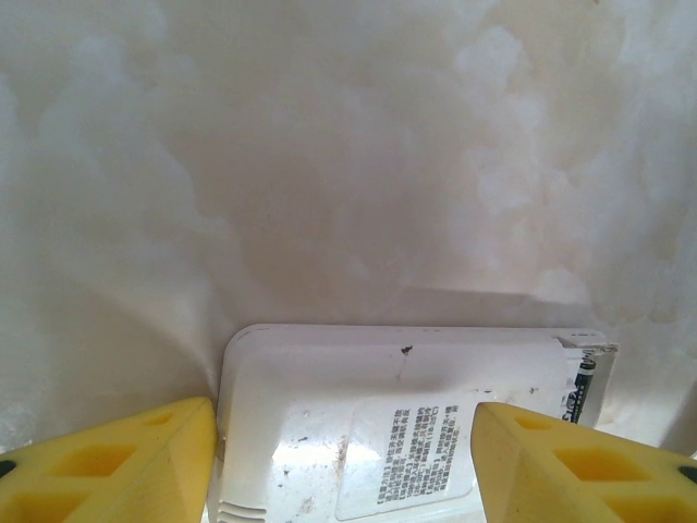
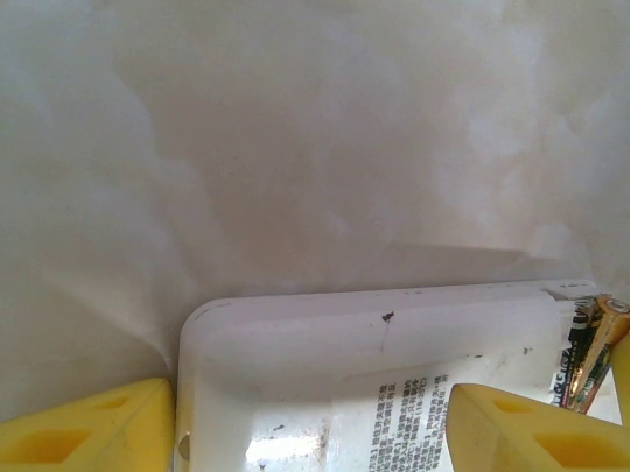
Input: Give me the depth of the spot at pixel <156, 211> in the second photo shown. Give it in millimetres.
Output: The camera is 85 mm from the spot at pixel <156, 211> in the second photo shown.
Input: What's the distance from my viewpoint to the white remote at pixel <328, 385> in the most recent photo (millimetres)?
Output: Approximately 87 mm.
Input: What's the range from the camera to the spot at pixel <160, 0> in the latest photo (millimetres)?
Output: Depth: 77 mm.
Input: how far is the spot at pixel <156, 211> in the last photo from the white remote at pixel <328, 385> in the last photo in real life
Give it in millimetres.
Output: My estimate is 46 mm.
